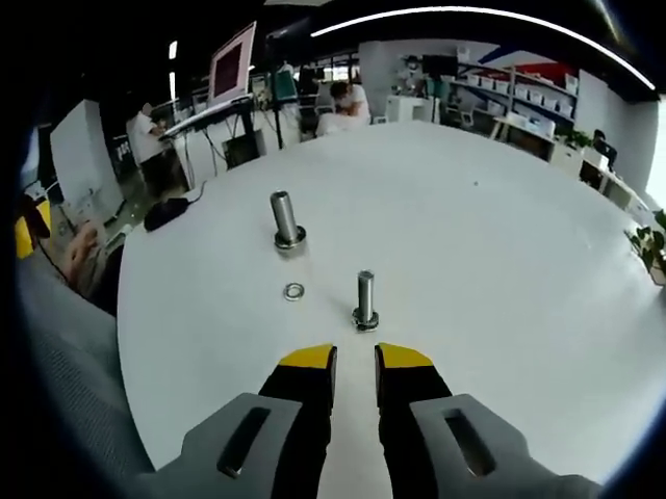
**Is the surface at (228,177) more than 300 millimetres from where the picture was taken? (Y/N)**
Y

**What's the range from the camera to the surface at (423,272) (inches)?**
Close to 7.9 inches.

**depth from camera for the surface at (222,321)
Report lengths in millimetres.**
About 166 millimetres from the camera.

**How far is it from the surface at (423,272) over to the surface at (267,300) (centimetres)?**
Close to 14.6 centimetres.

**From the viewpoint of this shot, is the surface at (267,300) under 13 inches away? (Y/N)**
Y

